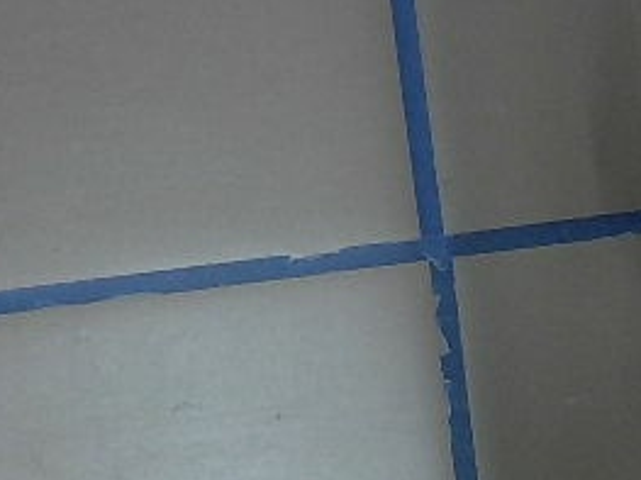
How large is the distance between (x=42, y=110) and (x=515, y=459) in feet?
0.823

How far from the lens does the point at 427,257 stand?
48.5cm

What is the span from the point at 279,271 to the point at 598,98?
0.505ft

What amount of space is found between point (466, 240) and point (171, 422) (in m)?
0.151

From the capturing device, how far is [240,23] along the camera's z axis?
48.6 cm

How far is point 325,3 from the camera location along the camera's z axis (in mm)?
483

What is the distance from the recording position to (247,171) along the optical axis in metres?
0.489

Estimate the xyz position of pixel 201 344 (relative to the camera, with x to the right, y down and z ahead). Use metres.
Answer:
(-0.052, 0.046, 0.494)

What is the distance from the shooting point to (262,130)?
487 mm

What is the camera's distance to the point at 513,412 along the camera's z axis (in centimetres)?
48.5

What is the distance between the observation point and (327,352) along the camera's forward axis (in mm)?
490

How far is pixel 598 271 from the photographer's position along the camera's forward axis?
1.571ft

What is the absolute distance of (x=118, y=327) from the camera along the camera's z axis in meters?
0.497

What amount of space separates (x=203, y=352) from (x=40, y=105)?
0.123 meters

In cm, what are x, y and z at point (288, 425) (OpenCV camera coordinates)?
(-1.4, 8.1, 49.4)

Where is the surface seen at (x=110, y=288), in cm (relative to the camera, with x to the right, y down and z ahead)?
(-9.0, 2.1, 49.6)

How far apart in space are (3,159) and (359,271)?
0.515ft

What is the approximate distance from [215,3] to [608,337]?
217mm
